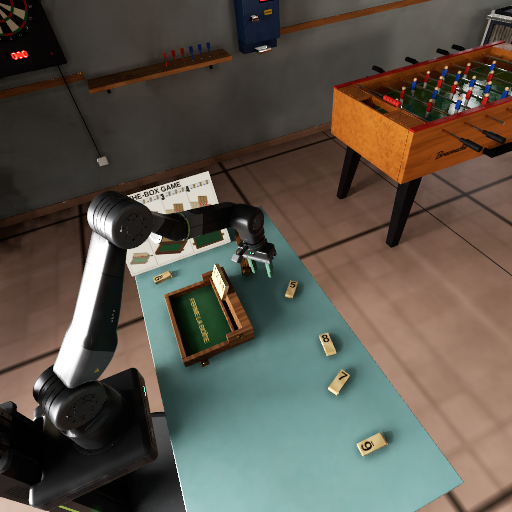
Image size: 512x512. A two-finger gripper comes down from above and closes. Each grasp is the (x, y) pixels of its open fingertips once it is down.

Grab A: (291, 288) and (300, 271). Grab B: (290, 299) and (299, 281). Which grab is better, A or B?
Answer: B

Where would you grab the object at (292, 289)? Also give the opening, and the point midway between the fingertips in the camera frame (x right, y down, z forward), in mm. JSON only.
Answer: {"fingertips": [[283, 287], [299, 290]], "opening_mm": 56, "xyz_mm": [128, 120, 1232]}

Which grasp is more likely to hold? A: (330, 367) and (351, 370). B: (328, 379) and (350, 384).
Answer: B

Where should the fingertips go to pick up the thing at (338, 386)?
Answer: [[330, 376], [348, 387]]

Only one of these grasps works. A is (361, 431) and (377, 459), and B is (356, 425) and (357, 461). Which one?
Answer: A

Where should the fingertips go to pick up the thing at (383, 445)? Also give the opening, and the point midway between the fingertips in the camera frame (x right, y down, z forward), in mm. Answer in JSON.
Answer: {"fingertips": [[365, 432], [378, 455]], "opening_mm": 55, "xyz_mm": [294, 475, 864]}

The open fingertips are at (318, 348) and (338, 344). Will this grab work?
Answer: Yes

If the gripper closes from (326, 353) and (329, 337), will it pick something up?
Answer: No

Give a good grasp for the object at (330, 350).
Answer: [[319, 346], [336, 341]]

